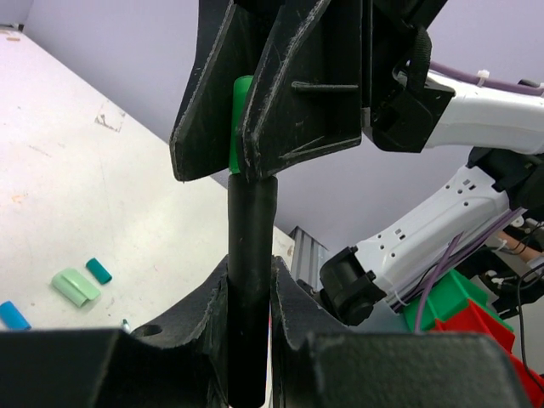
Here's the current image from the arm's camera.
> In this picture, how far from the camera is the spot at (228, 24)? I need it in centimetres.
About 10.9 centimetres
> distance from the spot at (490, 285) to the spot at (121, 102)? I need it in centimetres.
About 140.8 centimetres
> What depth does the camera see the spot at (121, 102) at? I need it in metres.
About 0.729 metres
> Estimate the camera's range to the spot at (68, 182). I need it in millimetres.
About 440 millimetres
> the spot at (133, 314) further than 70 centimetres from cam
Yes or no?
No
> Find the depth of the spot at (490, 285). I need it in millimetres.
About 1279 millimetres
